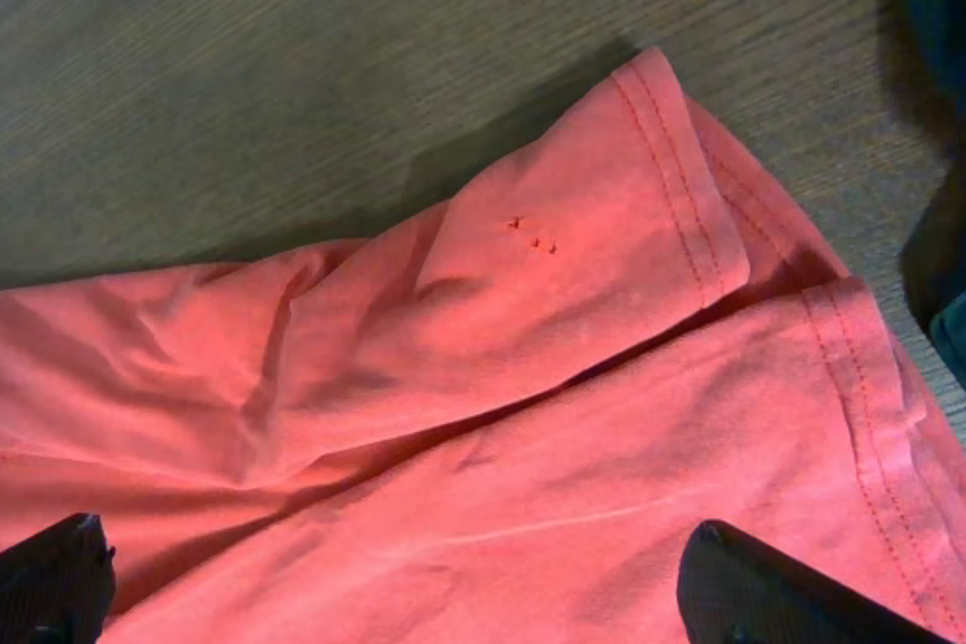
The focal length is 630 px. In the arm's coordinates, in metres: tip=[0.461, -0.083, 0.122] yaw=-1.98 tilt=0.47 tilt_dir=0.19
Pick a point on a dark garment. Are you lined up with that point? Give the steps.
Dark garment: at (961, 45)
Spot straight below the gripper: (492, 415)
Offset right in the picture ~ 0.121 m
Offset up in the picture ~ 0.105 m
Picture right, in the arm's axes = (cos(yaw), sin(yaw)) = (cos(-1.98), sin(-1.98)) = (-0.398, -0.917)
Picture up, in the arm's axes = (-sin(yaw), cos(yaw)) = (0.917, -0.398)
Move = offset right * picture right + offset up * picture up = 0.121 * (-0.398, -0.917) + 0.105 * (0.917, -0.398) = (0.048, -0.153) m
Target = tip + move = (0.461, -0.083) + (0.048, -0.153) = (0.509, -0.236) m
Length of the move = sqrt(0.048**2 + (-0.153)**2) = 0.160 m
Lined up (within 0.02 m)? 0.160 >= 0.02, so no
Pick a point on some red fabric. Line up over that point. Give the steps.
Red fabric: at (403, 436)
Spot straight below the gripper: (492, 415)
Offset right in the picture ~ -0.034 m
Offset up in the picture ~ -0.012 m
Picture right, in the arm's axes = (cos(yaw), sin(yaw)) = (cos(-1.98), sin(-1.98)) = (-0.398, -0.917)
Picture up, in the arm's axes = (-sin(yaw), cos(yaw)) = (0.917, -0.398)
Move = offset right * picture right + offset up * picture up = -0.034 * (-0.398, -0.917) + (-0.012) * (0.917, -0.398) = (0.003, 0.036) m
Target = tip + move = (0.461, -0.083) + (0.003, 0.036) = (0.464, -0.047) m
Length of the move = sqrt(0.003**2 + 0.036**2) = 0.036 m
Lined up before the move (within 0.02 m)? 0.036 >= 0.02, so no
